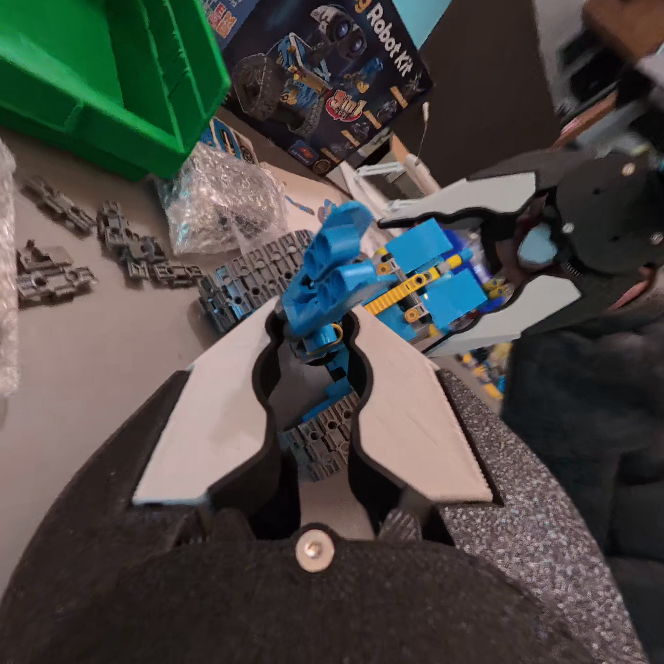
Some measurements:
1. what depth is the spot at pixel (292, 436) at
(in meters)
0.214 meters
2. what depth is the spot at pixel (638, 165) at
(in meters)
0.204 meters
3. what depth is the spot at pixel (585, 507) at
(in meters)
0.363 meters
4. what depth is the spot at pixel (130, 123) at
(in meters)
0.201 meters
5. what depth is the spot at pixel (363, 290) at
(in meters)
0.088 meters
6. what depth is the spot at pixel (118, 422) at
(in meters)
0.163 meters
